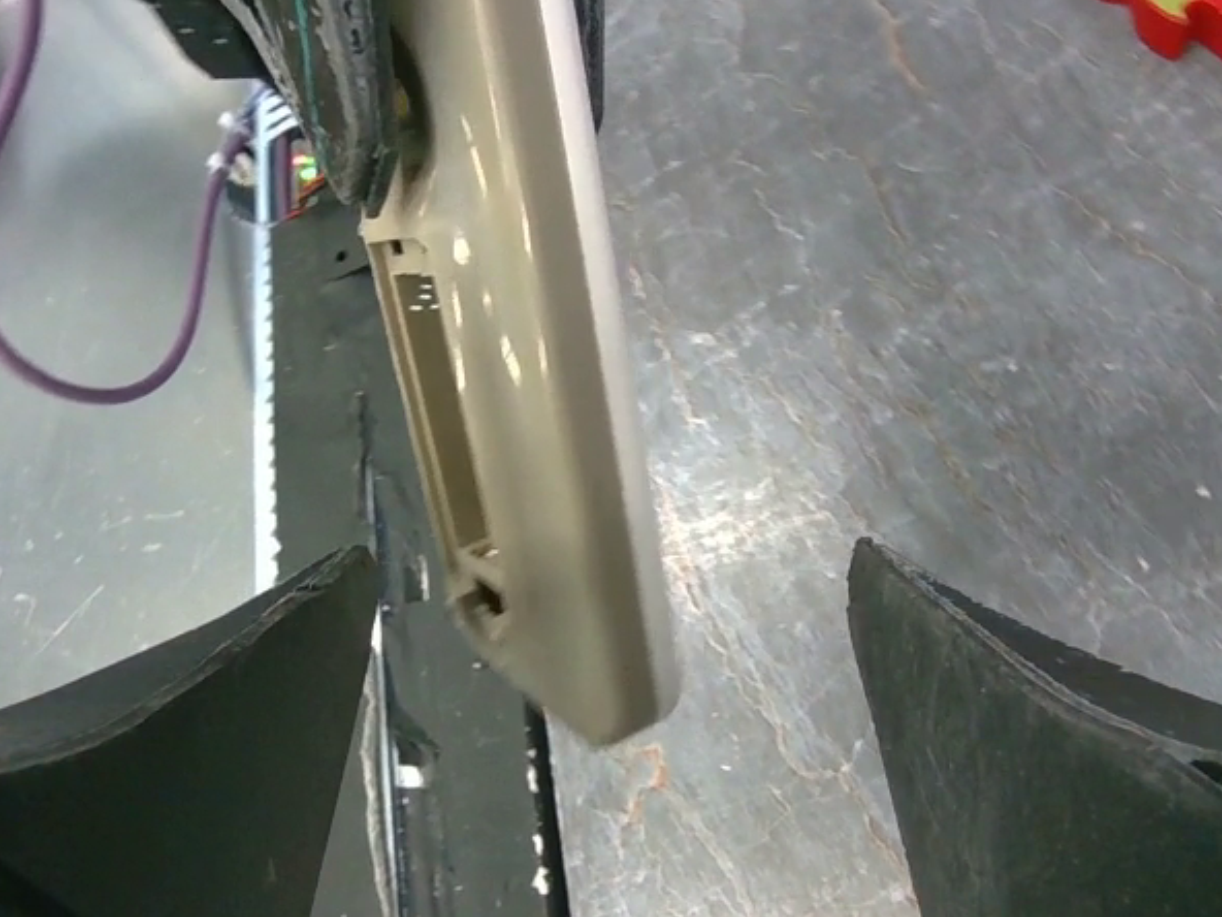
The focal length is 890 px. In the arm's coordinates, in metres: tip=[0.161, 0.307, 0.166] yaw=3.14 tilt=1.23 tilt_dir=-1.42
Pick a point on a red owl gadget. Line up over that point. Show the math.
Red owl gadget: at (1177, 19)
Going straight down, the gripper lands at: (608, 563)
Offset right in the picture ~ 0.133 m
Offset up in the picture ~ 0.181 m
Picture right, in the arm's axes = (cos(yaw), sin(yaw)) = (cos(3.14), sin(3.14)) = (-1.000, 0.002)
Picture up, in the arm's axes = (-sin(yaw), cos(yaw)) = (-0.002, -1.000)
Move = offset right * picture right + offset up * picture up = 0.133 * (-1.000, 0.002) + 0.181 * (-0.002, -1.000) = (-0.133, -0.181) m
New position = tip + move = (0.161, 0.307) + (-0.133, -0.181) = (0.028, 0.126) m
Distance to move = sqrt((-0.133)**2 + (-0.181)**2) = 0.225 m
Lined up before the move (within 0.02 m)? 0.225 >= 0.02, so no
